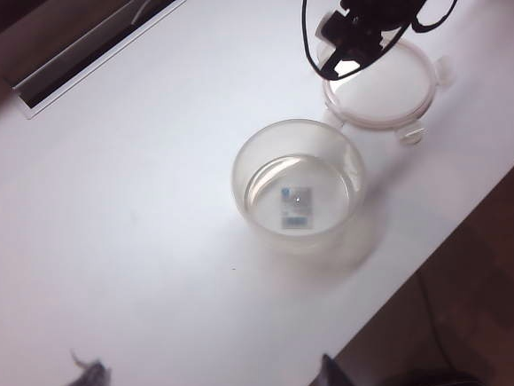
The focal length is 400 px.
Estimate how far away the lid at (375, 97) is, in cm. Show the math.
Physical span ≈ 15.9 cm
Edge pixels: (339, 117), (434, 65)
Span in pixels = √((434 - 339)² + (117 - 65)²) = 108 px
Distance = focal length × physical span / span in pixels = 400 × 15.9 / 108 = 58.9 cm
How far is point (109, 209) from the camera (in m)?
0.55
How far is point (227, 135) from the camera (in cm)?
57.5
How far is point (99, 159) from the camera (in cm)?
57.9
